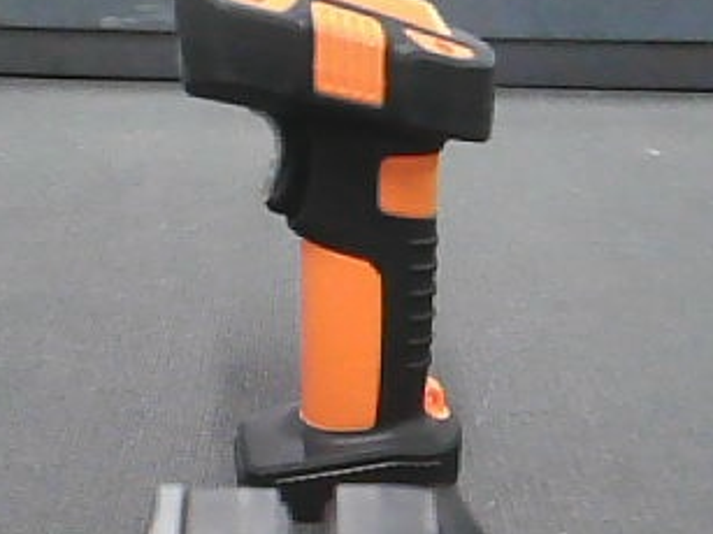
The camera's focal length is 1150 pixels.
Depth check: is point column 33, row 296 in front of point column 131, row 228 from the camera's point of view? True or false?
True
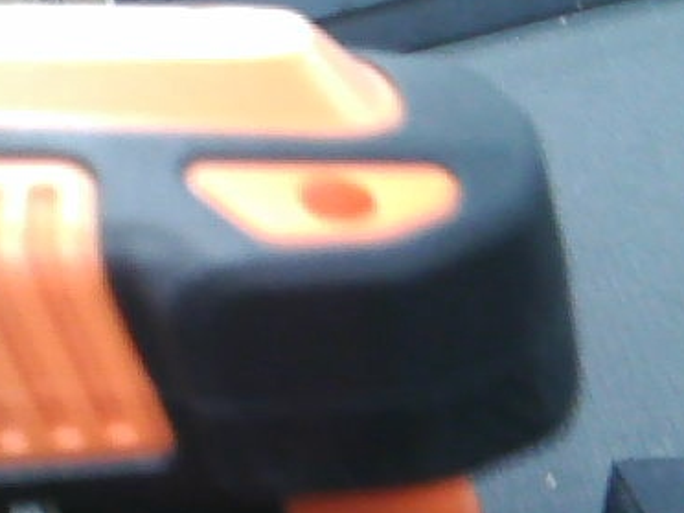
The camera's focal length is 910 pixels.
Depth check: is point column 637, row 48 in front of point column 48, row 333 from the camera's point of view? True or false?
False
